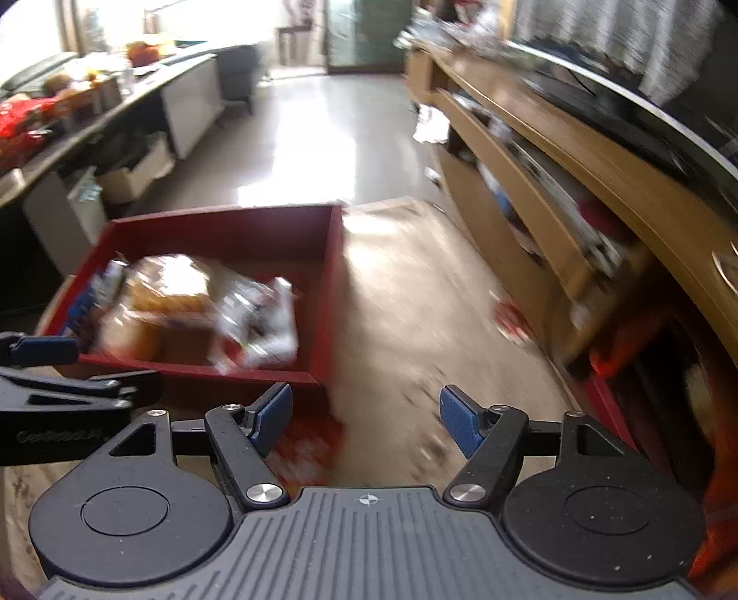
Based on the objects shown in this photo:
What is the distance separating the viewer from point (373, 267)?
332mm

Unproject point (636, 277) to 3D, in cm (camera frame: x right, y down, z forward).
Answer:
(28.0, -3.6, 28.1)

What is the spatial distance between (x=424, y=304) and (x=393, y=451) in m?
0.134

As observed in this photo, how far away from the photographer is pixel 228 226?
30.7 centimetres

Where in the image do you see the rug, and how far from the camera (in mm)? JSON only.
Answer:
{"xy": [431, 308], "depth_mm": 301}

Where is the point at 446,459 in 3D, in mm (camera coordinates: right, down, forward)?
(54, 102, 221)

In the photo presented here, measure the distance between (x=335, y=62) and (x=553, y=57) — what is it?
2031 millimetres

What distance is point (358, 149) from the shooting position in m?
1.106

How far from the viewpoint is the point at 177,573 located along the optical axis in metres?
0.033

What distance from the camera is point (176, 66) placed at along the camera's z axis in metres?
0.932

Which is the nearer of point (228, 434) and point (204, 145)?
point (228, 434)

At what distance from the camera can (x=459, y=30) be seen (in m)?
0.782

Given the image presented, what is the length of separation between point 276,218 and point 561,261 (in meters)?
0.308

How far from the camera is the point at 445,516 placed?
5.1cm

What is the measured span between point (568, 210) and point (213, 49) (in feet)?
5.187

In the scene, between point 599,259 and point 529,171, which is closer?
point 599,259

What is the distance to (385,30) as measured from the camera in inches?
73.05

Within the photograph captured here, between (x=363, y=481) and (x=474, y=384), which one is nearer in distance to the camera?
(x=363, y=481)
